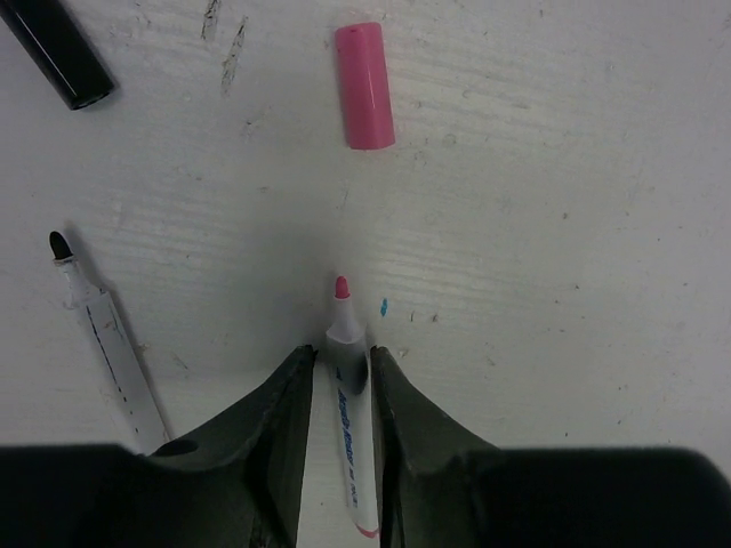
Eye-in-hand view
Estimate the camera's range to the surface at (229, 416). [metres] I'd estimate 0.088 m.
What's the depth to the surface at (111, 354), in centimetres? Around 13.4 cm.
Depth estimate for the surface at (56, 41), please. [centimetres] Approximately 10.2 cm.
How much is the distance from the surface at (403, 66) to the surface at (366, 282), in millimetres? Best guess: 65 mm.
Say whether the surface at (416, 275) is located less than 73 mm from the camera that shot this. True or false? false
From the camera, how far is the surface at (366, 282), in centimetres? The depth is 14.4 cm.
